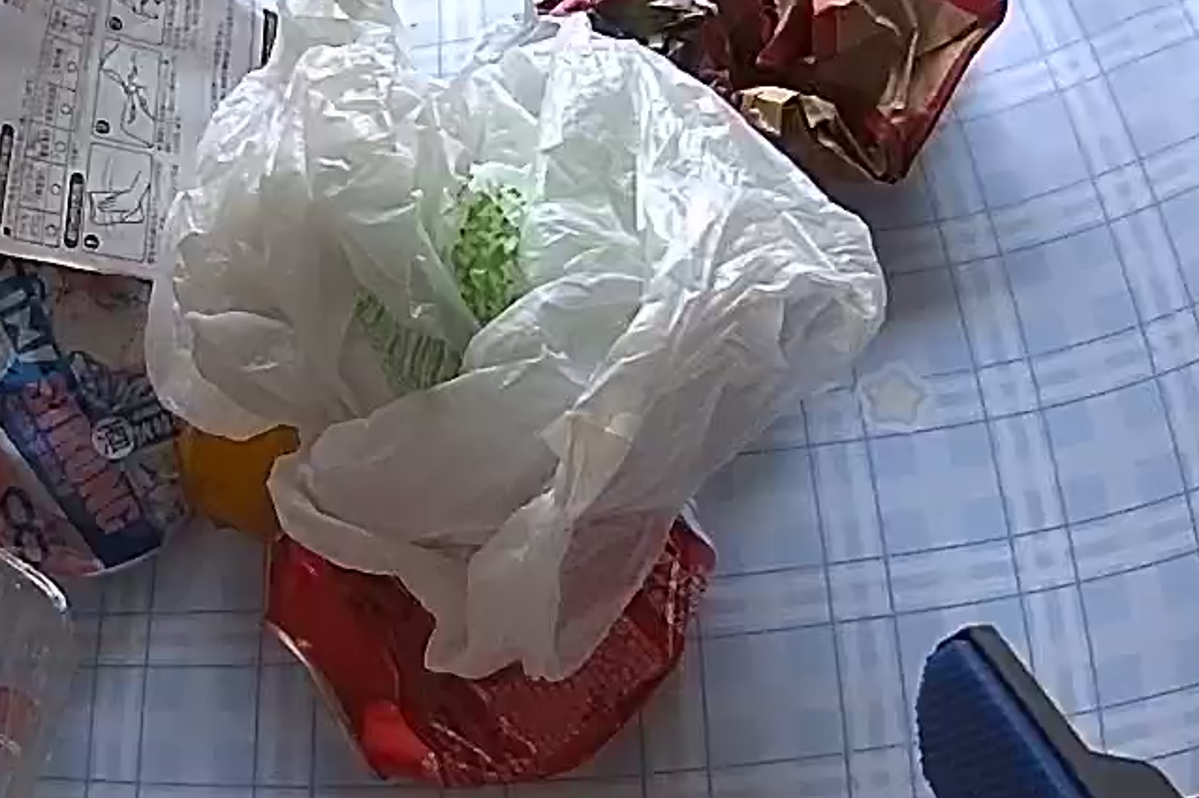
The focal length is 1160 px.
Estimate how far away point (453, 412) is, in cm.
21.2
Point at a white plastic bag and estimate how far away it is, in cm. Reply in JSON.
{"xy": [512, 427], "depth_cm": 20.8}
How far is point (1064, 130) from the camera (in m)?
0.323
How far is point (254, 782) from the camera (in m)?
0.295
